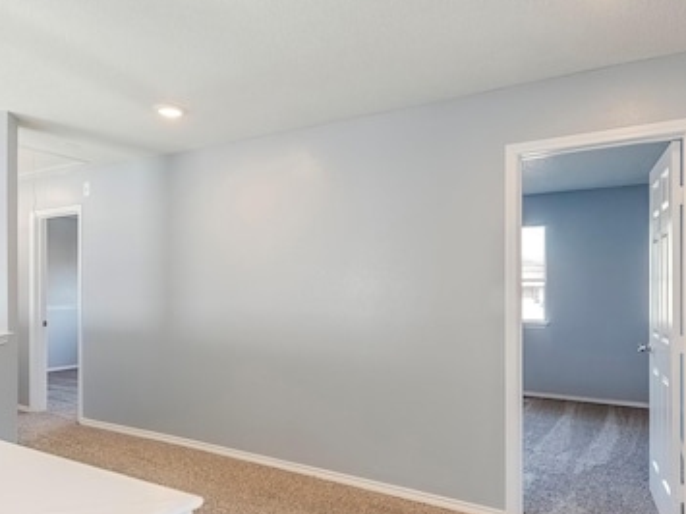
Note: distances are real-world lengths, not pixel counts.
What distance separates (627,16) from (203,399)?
3566 mm

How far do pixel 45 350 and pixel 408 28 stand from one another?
15.6 ft

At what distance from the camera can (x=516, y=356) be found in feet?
8.78

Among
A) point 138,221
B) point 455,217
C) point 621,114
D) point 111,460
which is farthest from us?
point 138,221

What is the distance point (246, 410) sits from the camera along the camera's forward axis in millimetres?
3686

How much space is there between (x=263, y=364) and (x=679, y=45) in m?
3.03

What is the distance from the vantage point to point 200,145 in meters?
3.98

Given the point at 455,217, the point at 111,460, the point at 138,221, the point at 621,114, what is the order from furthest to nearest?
the point at 138,221 > the point at 111,460 > the point at 455,217 > the point at 621,114

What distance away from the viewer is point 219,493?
3.04 meters

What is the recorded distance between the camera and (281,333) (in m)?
3.56

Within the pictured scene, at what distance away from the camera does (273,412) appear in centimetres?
355

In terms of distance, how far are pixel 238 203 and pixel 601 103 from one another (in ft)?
8.12

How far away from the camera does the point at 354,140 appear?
3.30 m

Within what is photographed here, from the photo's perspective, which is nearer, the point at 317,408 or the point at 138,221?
the point at 317,408

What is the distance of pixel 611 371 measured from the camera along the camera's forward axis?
5188 mm

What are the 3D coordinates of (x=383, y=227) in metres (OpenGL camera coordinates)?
(0.26, 0.18, -3.16)

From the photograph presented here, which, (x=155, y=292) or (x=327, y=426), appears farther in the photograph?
(x=155, y=292)

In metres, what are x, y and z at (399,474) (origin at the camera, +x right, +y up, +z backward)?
(0.35, -1.32, -3.01)

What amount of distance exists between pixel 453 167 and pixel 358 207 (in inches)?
26.3

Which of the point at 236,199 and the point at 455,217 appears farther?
the point at 236,199

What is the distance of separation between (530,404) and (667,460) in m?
2.70

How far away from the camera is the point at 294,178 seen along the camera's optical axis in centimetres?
355

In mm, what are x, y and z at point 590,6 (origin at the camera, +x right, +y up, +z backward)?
(961, 965, -1959)
